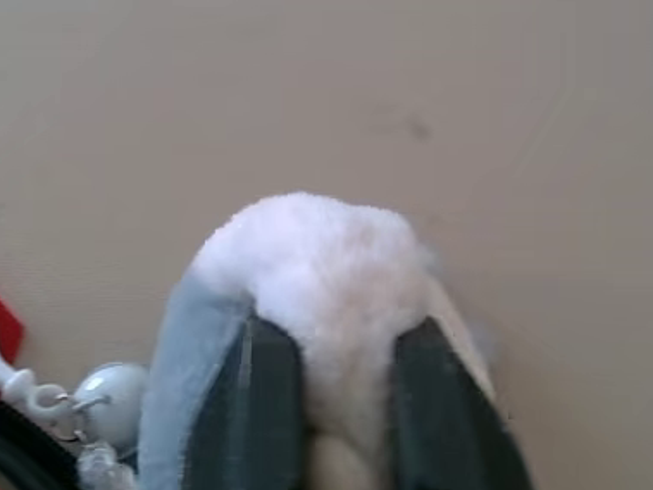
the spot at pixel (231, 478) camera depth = 0.08 m
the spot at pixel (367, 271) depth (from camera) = 0.10 m
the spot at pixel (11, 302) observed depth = 0.17 m
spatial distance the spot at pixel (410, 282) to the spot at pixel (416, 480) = 0.03 m
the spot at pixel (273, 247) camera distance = 0.11 m
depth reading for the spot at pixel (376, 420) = 0.10 m
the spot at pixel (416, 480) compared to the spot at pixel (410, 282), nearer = the spot at pixel (416, 480)
